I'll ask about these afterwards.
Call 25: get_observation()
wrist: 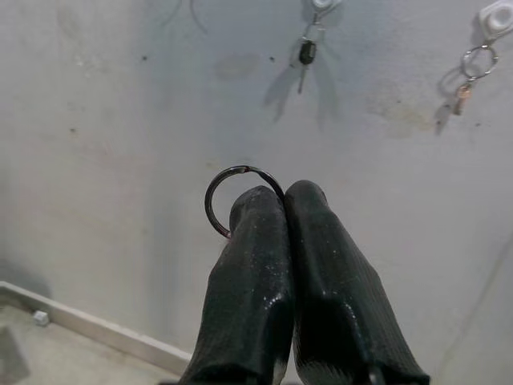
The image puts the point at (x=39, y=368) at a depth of 86 cm.
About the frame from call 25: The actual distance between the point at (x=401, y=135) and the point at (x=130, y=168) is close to 54 cm.
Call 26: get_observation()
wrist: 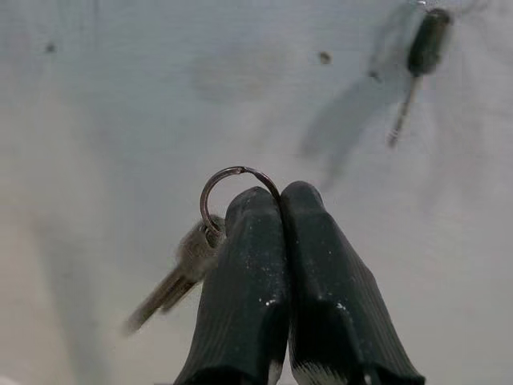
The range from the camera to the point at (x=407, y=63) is 19 cm.
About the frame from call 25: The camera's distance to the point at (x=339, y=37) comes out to 49 cm.
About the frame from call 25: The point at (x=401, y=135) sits 51 cm from the camera.
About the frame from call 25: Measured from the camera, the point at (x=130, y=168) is 71 cm away.
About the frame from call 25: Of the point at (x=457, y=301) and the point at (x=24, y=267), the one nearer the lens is the point at (x=457, y=301).
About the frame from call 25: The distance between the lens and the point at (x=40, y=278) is 93 cm.
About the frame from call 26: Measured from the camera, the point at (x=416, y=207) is 23 cm away.
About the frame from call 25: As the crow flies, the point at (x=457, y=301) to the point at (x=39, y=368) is 102 cm.
